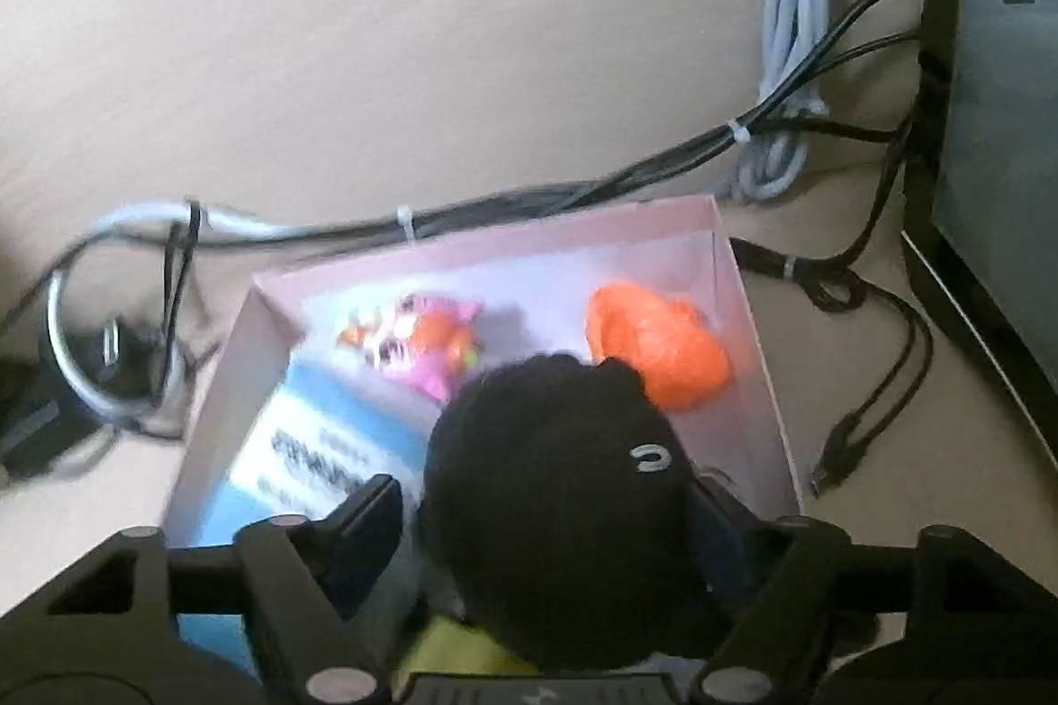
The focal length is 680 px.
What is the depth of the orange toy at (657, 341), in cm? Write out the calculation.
True size ≈ 6.0 cm
Edges: (593, 291), (722, 392)
Apparent size = √((722 − 593)² + (392 − 291)²) = 164 px
Distance from the camera = focal length × true size / apparent size = 680 × 6.0 / 164 = 24.9 cm
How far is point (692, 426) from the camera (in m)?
0.237
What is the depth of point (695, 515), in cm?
11.6
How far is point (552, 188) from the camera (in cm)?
29.0
